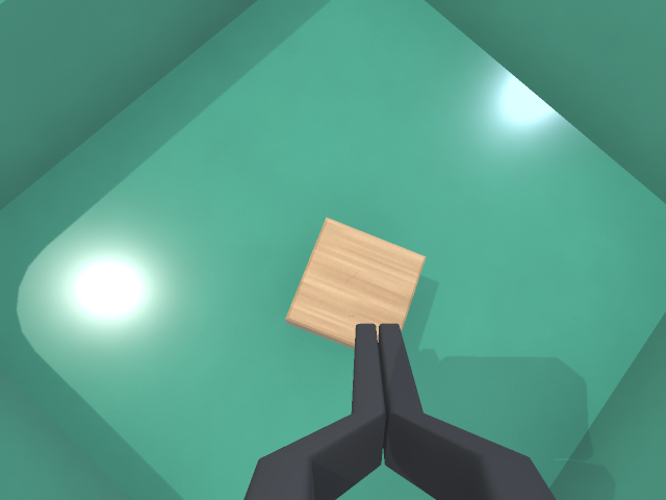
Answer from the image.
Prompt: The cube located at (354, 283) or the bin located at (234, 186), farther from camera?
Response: The bin

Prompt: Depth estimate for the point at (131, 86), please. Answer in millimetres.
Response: 181 mm

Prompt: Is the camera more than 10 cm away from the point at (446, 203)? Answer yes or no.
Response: Yes

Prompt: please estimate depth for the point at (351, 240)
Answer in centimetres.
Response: 14.6 cm

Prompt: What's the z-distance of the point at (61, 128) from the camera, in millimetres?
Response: 167 mm

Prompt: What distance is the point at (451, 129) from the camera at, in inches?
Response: 8.0 in

